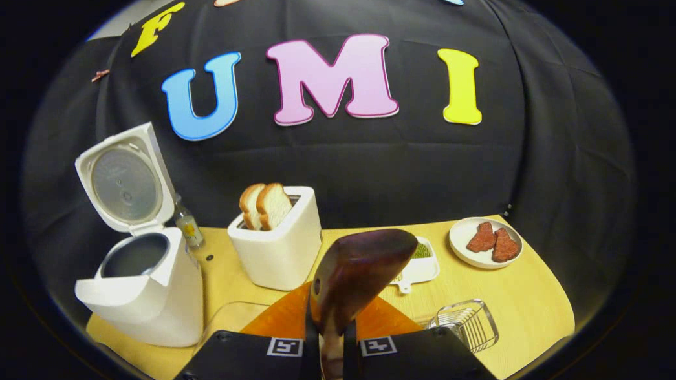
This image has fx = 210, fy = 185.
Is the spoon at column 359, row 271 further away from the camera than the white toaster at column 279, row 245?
nope
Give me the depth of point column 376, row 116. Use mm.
557
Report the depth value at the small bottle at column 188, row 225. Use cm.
46.6
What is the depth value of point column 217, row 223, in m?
0.662
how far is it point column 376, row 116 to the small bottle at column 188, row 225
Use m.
0.639
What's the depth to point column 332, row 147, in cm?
58.8
